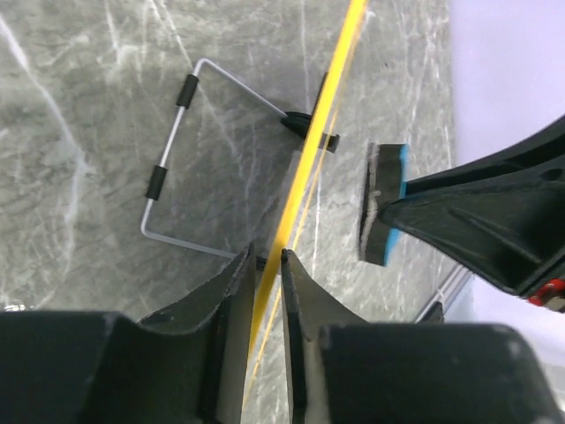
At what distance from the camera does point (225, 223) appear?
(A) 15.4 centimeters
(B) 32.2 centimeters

(B)

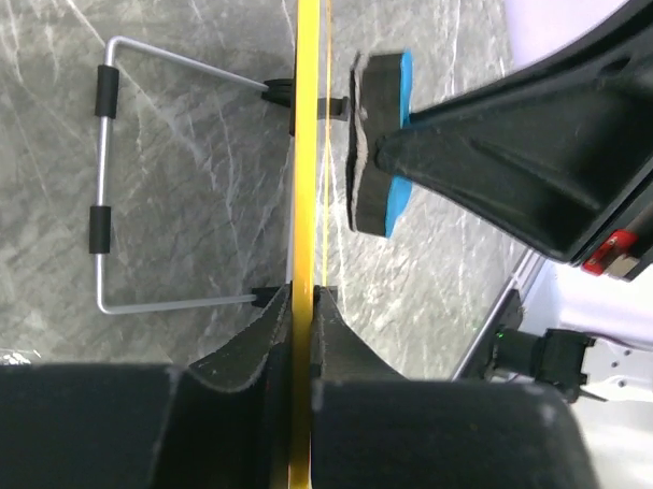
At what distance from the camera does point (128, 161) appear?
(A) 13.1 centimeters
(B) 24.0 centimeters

(B)

